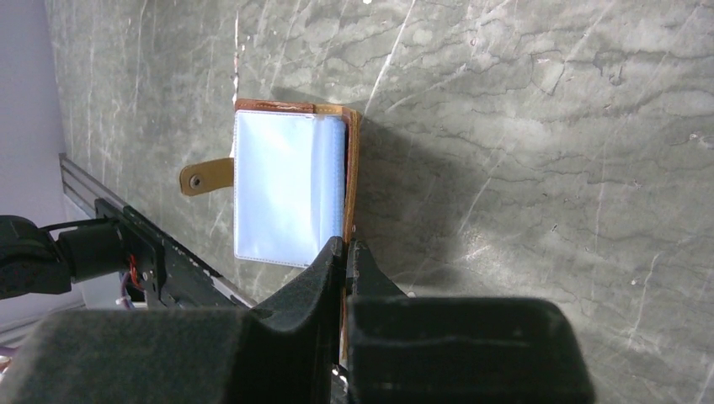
Tell which is farther away: pixel column 195, row 245 or pixel column 451, row 86.
Answer: Pixel column 195, row 245 is farther.
In terms of distance from the camera, does pixel column 544, row 123 exceed pixel column 339, row 254? (Y/N)
Answer: Y
Work out how far pixel column 590, row 151 is from the camera's viewpoint.
Answer: Roughly 5.3 in.
Measure pixel column 669, row 151 to pixel column 339, row 254, straight line.
Answer: About 4.5 in.
Which is closest to the camera between pixel column 669, row 151 and pixel column 372, row 92?
Answer: Closer: pixel column 669, row 151
